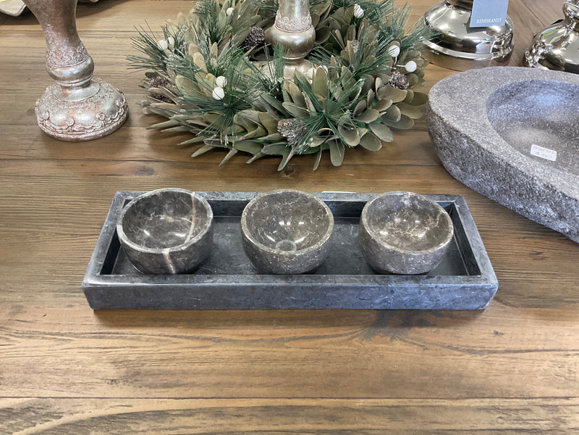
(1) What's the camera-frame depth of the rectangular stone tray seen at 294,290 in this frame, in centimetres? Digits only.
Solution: 64.6
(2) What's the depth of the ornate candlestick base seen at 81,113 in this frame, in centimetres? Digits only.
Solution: 86.2
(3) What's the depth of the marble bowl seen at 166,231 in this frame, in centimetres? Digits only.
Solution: 70.3
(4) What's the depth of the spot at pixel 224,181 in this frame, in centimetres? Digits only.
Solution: 81.9
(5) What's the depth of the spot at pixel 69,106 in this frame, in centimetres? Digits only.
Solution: 85.7
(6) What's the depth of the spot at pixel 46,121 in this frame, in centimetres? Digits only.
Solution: 86.3
